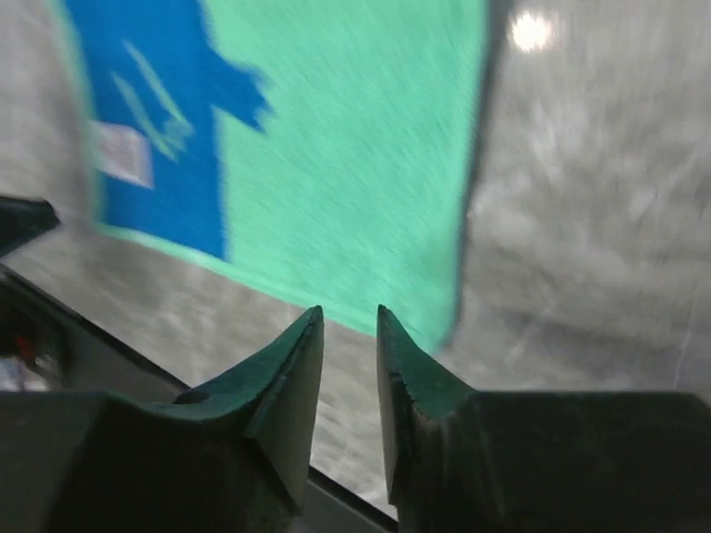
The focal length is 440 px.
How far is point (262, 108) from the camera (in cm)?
19.7
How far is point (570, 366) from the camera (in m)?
0.16
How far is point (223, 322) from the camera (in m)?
0.27
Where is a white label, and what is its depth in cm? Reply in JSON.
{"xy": [124, 149], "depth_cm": 26.8}
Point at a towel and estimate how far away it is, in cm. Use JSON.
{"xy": [280, 143], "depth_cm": 19.9}
